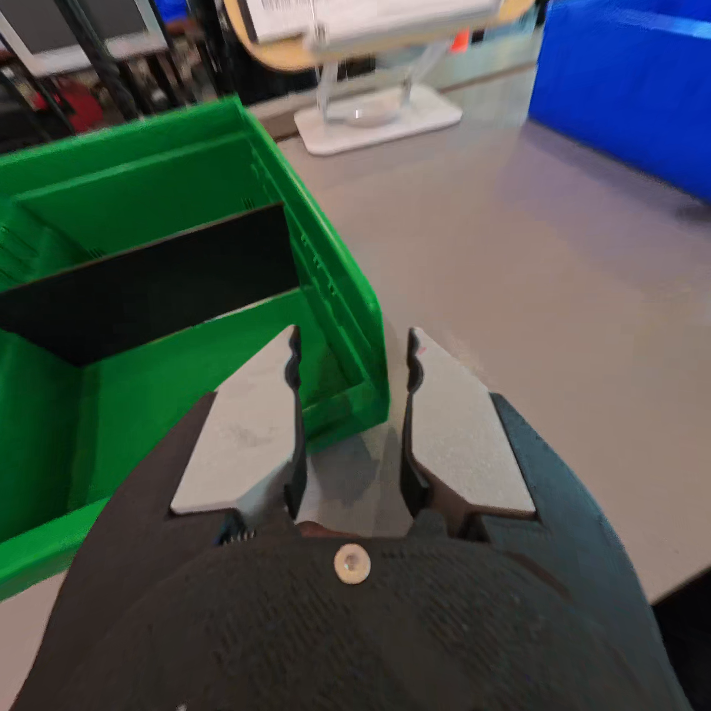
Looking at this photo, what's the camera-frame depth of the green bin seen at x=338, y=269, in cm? 13.7 centimetres.
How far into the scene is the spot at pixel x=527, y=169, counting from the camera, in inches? 13.2 inches.
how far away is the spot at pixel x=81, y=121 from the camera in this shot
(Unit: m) 2.708 metres.
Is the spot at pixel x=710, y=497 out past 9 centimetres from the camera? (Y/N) Y.
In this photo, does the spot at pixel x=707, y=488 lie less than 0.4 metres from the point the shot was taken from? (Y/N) Y.
